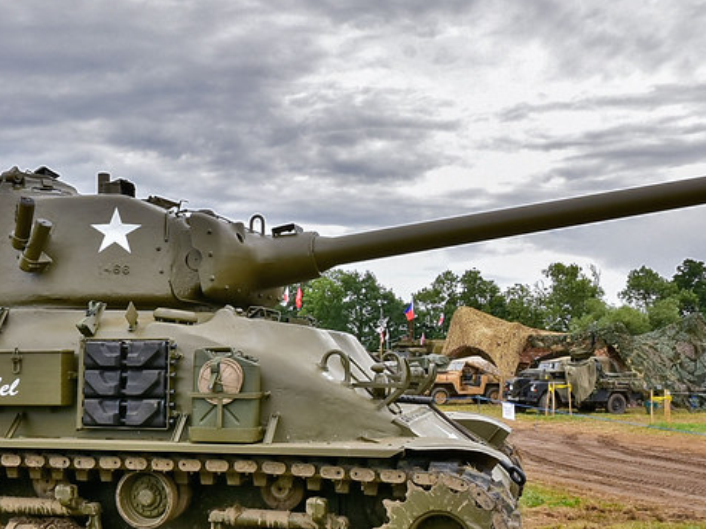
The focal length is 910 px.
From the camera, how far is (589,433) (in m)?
26.5

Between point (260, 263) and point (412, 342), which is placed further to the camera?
point (260, 263)

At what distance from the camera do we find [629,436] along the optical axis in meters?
25.7

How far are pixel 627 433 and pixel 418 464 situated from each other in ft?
71.6

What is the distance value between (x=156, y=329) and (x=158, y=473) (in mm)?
1156

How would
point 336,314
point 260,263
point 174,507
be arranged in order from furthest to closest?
point 336,314
point 260,263
point 174,507

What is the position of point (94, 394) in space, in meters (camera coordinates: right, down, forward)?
(-2.03, 1.02, 7.04)

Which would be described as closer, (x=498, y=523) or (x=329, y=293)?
(x=498, y=523)

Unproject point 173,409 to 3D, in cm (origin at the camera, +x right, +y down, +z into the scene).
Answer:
(-139, 112, 695)

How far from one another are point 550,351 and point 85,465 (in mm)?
36668

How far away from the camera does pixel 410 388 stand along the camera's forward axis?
22.3 ft

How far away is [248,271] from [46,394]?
86.5 inches

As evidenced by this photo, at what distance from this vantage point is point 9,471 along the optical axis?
24.0 feet

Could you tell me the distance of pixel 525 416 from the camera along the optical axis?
33128 mm

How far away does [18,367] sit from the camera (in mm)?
7212

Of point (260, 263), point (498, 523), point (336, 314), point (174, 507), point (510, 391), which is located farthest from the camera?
point (336, 314)

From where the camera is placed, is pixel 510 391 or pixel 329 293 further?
pixel 329 293

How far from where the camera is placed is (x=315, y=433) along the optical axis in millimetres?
6680

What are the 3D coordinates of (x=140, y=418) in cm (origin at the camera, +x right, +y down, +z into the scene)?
(-164, 119, 691)

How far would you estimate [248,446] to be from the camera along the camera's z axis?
21.5 feet

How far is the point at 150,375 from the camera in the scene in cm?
695

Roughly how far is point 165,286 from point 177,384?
51.0 inches

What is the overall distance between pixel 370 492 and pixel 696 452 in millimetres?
17447
